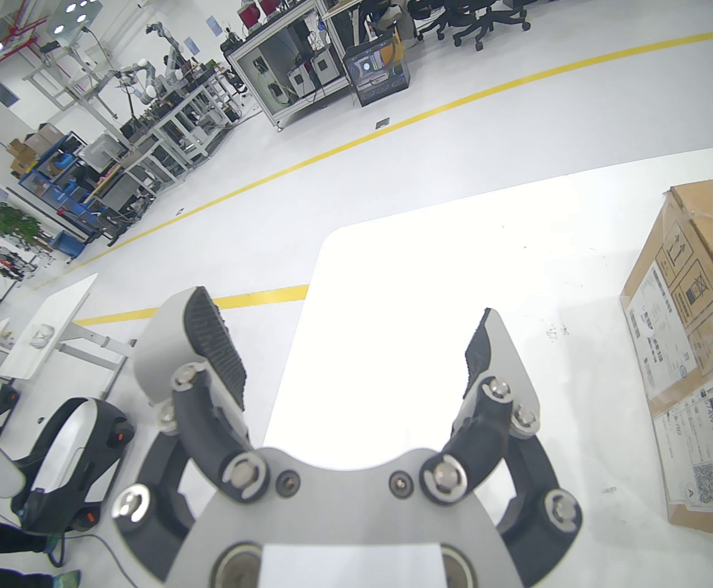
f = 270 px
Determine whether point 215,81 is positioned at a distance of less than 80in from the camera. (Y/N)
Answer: N
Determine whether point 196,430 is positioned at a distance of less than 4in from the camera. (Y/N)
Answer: Y
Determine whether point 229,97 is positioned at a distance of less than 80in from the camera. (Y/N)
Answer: N
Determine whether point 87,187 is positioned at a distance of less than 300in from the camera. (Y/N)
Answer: Y
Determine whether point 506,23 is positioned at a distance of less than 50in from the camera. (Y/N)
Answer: N
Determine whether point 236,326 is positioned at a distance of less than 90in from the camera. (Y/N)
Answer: Y
